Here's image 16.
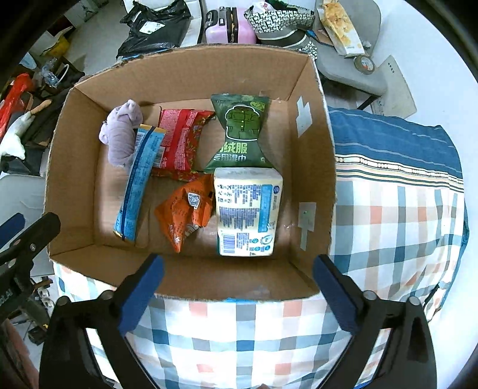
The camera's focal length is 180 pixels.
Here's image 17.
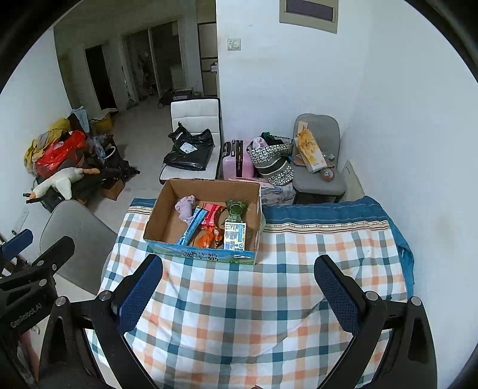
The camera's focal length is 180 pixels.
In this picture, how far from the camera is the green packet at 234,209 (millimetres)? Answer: approximately 603 millimetres
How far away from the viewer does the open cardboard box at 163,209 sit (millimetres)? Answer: approximately 601 millimetres
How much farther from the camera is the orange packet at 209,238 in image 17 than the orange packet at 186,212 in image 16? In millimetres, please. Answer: 351 millimetres
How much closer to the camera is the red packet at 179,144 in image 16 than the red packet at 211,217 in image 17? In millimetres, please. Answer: 399 millimetres
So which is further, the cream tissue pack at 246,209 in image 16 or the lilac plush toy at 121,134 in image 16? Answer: the lilac plush toy
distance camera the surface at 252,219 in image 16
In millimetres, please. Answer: approximately 173 millimetres
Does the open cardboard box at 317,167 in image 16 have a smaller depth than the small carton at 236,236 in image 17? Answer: yes
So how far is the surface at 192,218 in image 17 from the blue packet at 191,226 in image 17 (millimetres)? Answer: approximately 35 millimetres
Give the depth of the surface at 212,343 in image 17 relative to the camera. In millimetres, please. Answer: approximately 383 millimetres
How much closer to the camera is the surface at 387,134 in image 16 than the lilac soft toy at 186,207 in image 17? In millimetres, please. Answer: 377 millimetres
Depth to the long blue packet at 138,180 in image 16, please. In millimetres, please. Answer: approximately 206 millimetres
